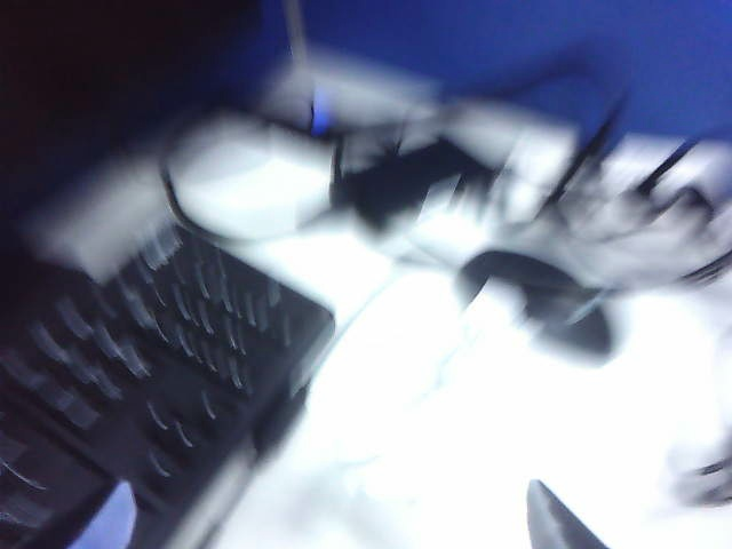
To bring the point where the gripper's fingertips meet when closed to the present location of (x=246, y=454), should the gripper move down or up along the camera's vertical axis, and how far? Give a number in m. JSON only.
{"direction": "down", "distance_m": 0.053}

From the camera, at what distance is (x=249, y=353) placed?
29.0 cm

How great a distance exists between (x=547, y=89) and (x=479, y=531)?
1.355 ft

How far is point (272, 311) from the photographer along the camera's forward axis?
30.6 centimetres

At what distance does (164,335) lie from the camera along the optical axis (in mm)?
292

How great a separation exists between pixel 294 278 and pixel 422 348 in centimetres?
9.7

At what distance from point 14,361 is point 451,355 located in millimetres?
240

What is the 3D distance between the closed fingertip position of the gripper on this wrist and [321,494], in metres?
0.19

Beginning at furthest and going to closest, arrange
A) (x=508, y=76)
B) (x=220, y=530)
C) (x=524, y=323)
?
(x=508, y=76) > (x=524, y=323) > (x=220, y=530)

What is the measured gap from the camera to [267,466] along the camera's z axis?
278 mm

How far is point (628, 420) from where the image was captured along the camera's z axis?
29.2 cm

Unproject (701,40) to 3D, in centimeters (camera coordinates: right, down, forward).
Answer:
(26.2, -19.0, 41.8)

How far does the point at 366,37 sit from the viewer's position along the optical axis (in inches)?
22.10

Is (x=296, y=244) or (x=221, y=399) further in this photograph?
(x=296, y=244)

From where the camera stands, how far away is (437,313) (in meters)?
0.33

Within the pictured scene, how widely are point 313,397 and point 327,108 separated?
0.31 meters

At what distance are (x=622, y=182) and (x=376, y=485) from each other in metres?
0.33

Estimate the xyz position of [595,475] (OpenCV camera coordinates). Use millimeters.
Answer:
(116, 106, 276)

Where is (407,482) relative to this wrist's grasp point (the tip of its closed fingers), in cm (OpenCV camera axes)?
(2.6, 7.0, 17.8)

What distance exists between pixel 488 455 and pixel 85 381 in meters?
0.22

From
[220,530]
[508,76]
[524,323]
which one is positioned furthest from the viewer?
[508,76]

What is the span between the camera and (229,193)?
390mm

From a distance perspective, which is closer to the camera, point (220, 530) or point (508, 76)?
point (220, 530)

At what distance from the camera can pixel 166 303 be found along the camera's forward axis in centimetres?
30.3

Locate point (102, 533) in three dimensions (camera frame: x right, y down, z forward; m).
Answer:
(-0.042, 0.040, 0.080)

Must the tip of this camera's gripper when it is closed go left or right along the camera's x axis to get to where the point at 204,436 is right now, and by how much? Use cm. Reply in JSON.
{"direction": "left", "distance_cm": 7.8}
